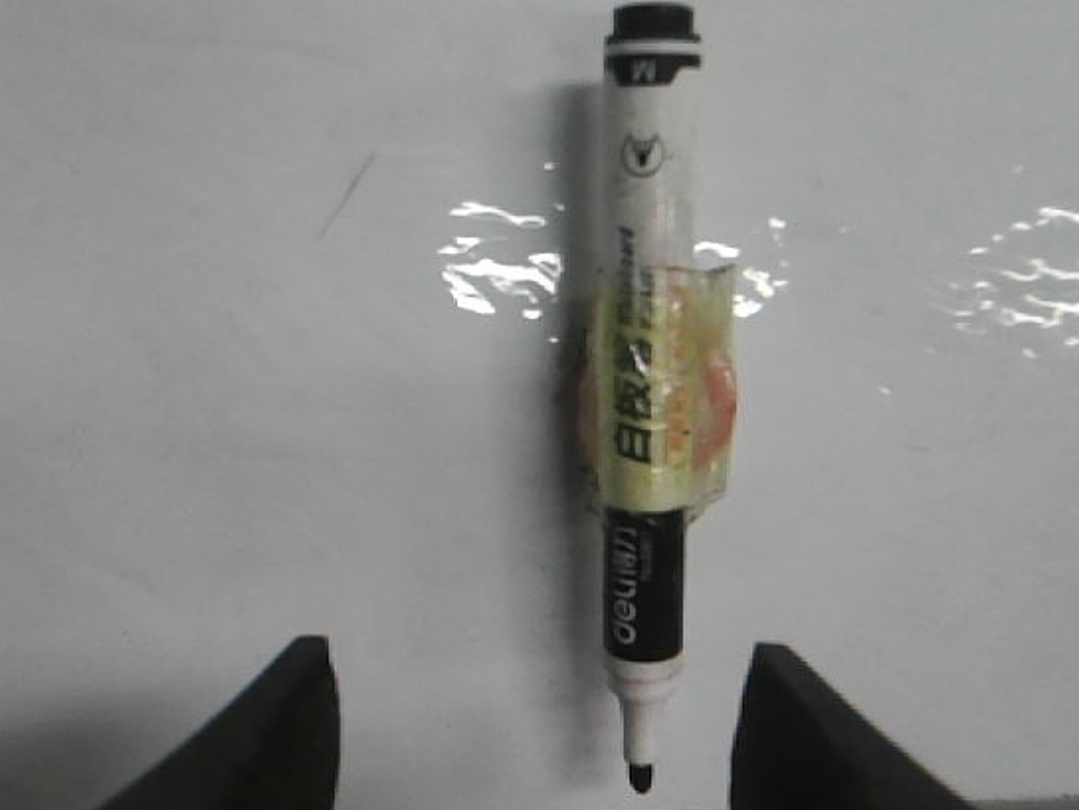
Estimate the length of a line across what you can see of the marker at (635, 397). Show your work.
Real size ≈ 1.5 cm
Opposite edges: (596, 397), (685, 399)
Apparent size = √((685 − 596)² + (399 − 397)²) = 89 px
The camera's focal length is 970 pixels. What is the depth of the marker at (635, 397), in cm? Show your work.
Depth = focal length × real size ÷ apparent size = 970 × 1.5 ÷ 89 = 16.3 cm
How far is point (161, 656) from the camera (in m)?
0.181
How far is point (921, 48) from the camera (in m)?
0.183
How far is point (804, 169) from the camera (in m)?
0.184
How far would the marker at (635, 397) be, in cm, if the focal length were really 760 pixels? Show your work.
Depth = focal length × real size ÷ apparent size = 760 × 1.5 ÷ 89 = 12.8 cm
